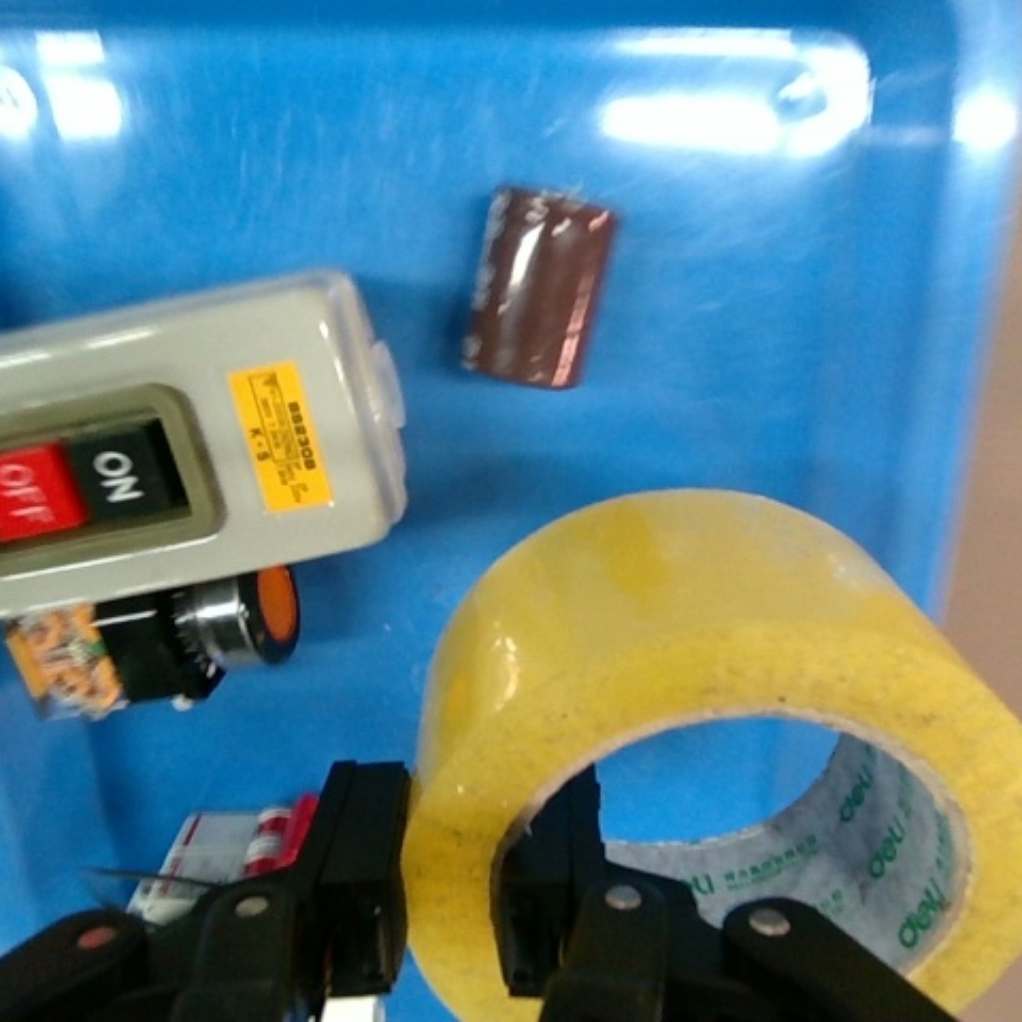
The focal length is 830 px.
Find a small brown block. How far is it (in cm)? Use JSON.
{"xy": [541, 288], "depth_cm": 18.7}
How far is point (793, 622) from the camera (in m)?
0.109
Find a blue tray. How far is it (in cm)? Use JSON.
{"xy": [848, 275], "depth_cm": 20.9}
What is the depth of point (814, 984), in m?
0.087
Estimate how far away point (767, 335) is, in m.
0.216
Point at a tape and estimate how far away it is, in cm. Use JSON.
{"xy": [718, 701], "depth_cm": 11.1}
